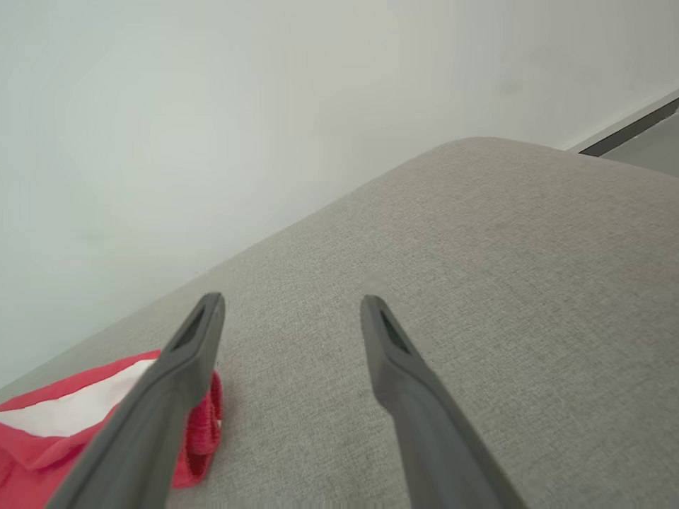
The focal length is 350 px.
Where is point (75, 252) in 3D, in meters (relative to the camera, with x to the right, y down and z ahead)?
(-0.507, -0.004, 0.607)

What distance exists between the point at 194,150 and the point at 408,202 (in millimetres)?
421

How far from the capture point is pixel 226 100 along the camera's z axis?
22.47 inches

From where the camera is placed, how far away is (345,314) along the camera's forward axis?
262mm

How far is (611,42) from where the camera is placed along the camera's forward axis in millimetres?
740

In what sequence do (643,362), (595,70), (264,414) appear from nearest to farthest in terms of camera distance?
(643,362) → (264,414) → (595,70)

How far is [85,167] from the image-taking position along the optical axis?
54.9cm

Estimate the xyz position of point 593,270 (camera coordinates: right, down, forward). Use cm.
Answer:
(14.7, 0.9, 21.9)

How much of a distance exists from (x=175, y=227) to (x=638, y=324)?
2.166ft

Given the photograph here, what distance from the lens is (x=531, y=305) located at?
0.216 meters

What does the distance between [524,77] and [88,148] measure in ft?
2.695

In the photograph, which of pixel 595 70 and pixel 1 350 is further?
pixel 595 70

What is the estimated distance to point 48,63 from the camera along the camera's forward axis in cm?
46.9

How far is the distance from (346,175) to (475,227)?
0.446m

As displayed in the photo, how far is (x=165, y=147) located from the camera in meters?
0.575

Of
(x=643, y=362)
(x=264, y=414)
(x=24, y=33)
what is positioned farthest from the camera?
(x=24, y=33)

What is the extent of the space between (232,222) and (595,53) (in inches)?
31.79

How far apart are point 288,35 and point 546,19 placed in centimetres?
48.1

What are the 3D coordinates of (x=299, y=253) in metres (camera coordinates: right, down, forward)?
(-0.043, -0.001, 0.364)

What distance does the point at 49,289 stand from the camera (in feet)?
2.050

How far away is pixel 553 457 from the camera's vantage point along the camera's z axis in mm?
160

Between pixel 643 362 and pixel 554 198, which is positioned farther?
pixel 554 198

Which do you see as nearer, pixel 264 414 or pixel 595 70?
pixel 264 414
